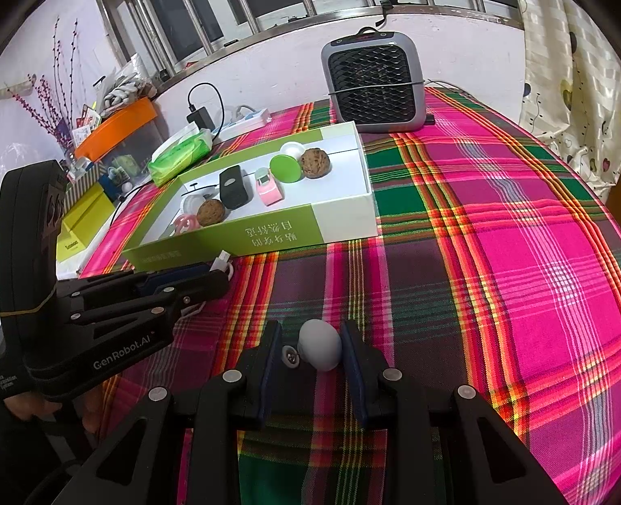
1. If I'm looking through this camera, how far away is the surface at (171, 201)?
11.1 in, roughly.
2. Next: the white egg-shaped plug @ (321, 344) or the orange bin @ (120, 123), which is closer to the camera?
The white egg-shaped plug, I think.
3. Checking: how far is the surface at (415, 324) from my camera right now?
I'd say 4.6 in.
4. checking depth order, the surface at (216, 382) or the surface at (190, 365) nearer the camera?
The surface at (216, 382), it seems.
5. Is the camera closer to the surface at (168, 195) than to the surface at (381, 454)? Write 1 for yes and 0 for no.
0
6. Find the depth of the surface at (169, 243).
That's 7.2 in.
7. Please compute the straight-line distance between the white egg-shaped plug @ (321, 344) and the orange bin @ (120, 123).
My estimate is 27.2 in.
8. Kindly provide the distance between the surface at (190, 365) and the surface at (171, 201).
Around 8.8 in.
